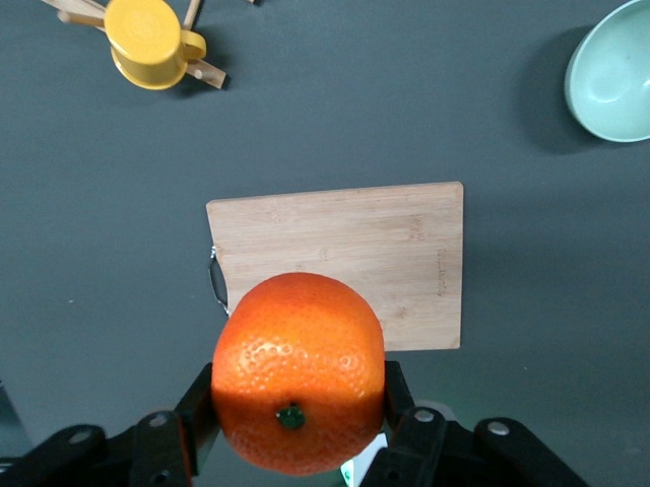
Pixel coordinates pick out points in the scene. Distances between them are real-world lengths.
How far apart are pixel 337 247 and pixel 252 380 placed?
0.395m

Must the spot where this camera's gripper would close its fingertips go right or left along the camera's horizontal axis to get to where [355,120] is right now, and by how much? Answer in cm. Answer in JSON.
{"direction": "right", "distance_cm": 4.4}

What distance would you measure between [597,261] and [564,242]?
0.053 m

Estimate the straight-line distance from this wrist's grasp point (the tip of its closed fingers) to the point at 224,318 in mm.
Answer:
452

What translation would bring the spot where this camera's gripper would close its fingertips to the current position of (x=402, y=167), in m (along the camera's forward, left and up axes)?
(0.327, -0.103, 0.162)

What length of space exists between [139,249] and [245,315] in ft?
1.579

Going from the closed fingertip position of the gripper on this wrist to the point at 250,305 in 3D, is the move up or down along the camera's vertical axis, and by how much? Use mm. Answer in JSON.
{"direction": "up", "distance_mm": 40}

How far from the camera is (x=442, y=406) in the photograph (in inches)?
23.99

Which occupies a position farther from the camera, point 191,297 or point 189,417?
point 191,297

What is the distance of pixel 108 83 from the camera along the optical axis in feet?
1.600

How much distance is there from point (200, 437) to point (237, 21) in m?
0.462

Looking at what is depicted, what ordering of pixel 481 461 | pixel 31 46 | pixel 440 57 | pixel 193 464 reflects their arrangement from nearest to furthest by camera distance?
pixel 481 461, pixel 193 464, pixel 440 57, pixel 31 46

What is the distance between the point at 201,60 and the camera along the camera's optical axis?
46.8cm

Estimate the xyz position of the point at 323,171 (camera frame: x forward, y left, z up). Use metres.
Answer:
(0.502, 0.006, 0.097)

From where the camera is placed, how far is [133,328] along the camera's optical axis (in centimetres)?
61.2

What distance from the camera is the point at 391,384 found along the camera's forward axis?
5.41 inches

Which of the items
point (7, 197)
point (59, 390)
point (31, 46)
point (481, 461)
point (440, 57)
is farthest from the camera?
point (59, 390)

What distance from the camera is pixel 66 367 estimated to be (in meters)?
0.652

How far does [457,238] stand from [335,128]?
0.207 metres

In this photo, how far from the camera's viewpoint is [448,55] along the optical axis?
444 millimetres

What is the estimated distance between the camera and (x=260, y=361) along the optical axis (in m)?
0.132

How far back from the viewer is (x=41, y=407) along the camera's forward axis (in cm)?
68.9

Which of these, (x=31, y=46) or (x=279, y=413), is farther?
(x=31, y=46)

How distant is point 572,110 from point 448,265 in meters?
0.222

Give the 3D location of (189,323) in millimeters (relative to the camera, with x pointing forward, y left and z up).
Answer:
(599, 212, -115)

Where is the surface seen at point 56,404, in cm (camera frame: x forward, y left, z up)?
(68.3, 47.6, -27.5)

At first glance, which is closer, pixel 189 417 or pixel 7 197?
pixel 189 417
